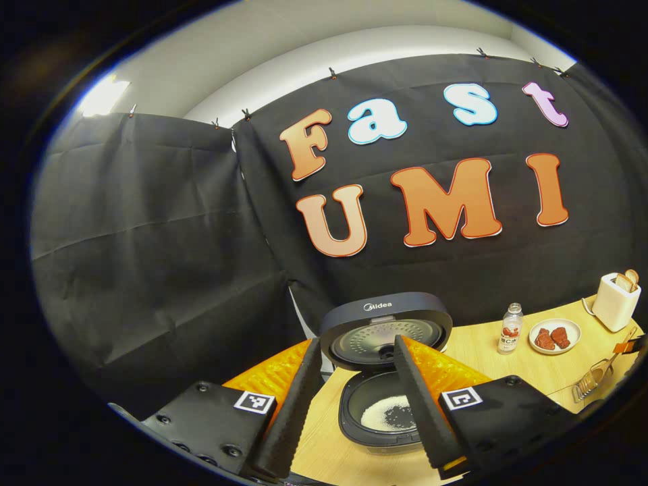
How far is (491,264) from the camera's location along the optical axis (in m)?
0.594

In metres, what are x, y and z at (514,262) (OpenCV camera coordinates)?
(0.658, 0.080, 0.532)

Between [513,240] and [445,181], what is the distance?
1.113 feet

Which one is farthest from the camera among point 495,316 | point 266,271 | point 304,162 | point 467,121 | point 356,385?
point 266,271

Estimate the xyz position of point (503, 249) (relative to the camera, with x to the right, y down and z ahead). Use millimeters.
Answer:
(615, 25, 554)

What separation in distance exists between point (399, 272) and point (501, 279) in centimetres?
41.1

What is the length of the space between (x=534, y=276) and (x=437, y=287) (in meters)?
0.396

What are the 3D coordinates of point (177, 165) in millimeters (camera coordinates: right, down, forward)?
(-629, -362, 704)

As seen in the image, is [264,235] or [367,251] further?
[264,235]

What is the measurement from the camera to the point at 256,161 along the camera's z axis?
103.6cm

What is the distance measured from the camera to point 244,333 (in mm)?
806

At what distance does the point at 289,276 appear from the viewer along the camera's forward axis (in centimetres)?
115.2

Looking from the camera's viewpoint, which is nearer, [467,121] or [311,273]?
[467,121]

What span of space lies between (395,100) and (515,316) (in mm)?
929

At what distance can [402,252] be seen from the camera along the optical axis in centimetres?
78.3

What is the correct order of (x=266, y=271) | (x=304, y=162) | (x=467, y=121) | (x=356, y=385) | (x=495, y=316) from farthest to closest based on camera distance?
1. (x=266, y=271)
2. (x=304, y=162)
3. (x=495, y=316)
4. (x=467, y=121)
5. (x=356, y=385)

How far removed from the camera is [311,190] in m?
0.919

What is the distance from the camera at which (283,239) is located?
1.084 meters

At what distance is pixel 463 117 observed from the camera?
512 mm

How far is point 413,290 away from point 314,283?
51.8 centimetres

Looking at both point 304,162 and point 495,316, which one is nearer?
point 495,316

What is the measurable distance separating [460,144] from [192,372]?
128.9 centimetres

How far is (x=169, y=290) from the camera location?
22.73 inches
